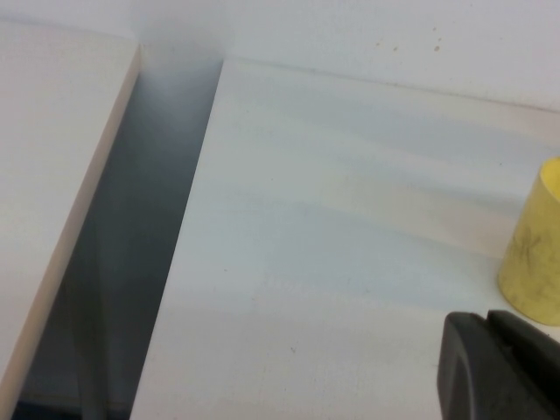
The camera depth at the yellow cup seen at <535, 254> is 12.6 inches.
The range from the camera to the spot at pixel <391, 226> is 16.1 inches.
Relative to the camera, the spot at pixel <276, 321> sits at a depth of 12.6 inches.
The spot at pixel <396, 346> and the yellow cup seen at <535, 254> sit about 4.0 inches from each other.
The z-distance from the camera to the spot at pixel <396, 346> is 12.5 inches.
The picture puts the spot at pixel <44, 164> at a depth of 16.1 inches.
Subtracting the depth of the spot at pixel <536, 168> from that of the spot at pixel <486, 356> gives -16.5 inches.
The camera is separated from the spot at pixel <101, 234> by 31.3 inches.
